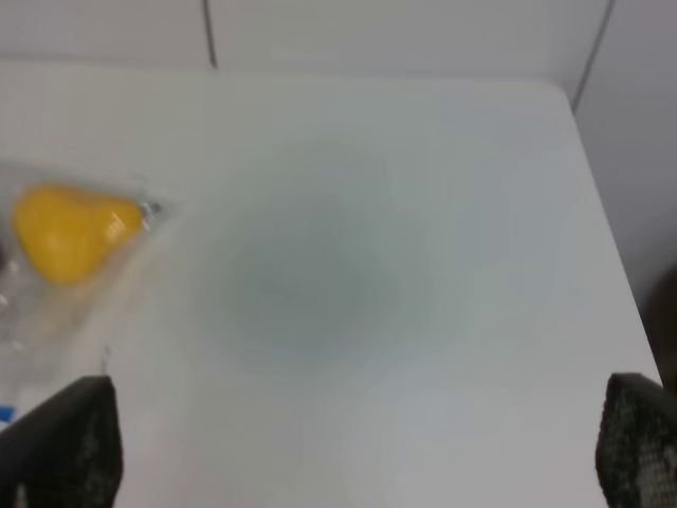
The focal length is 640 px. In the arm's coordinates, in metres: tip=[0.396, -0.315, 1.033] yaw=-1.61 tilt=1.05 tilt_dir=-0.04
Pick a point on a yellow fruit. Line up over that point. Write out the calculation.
Yellow fruit: at (67, 229)
Spot straight below the gripper: below the image
Error right in the image ≈ -0.213 m
Error up in the image ≈ 0.274 m
Image right, in the arm's axes = (cos(yaw), sin(yaw)) = (cos(-1.61), sin(-1.61)) = (-0.039, -0.999)
Image up, in the arm's axes = (-sin(yaw), cos(yaw)) = (0.999, -0.039)
Move = error right * image right + error up * image up = -0.213 * (-0.039, -0.999) + 0.274 * (0.999, -0.039) = (0.282, 0.202) m
Target = tip + move = (0.396, -0.315) + (0.282, 0.202) = (0.678, -0.113) m
Length of the move = sqrt(0.282^2 + 0.202^2) = 0.347 m
Already lined up (within 0.02 m)? 0.347 >= 0.02, so no
